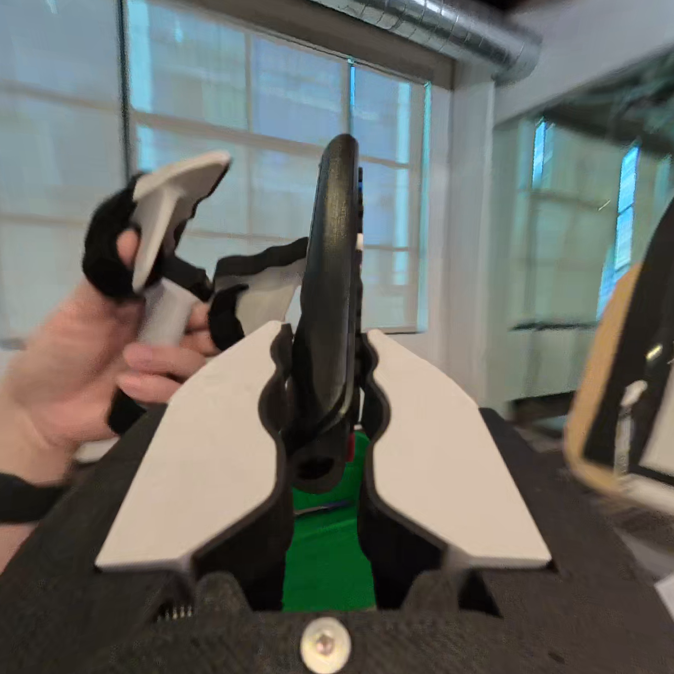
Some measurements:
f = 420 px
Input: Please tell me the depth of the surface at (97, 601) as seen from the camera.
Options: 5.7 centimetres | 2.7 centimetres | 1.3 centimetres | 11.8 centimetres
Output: 5.7 centimetres
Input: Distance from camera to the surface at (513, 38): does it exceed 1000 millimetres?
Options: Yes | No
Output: Yes
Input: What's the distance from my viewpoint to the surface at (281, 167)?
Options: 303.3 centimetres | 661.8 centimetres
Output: 303.3 centimetres
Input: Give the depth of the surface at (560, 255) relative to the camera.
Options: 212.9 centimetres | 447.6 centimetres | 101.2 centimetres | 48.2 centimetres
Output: 447.6 centimetres
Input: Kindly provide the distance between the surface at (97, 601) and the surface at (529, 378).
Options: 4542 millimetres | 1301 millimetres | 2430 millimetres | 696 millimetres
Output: 4542 millimetres
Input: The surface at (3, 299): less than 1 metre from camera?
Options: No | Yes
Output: No
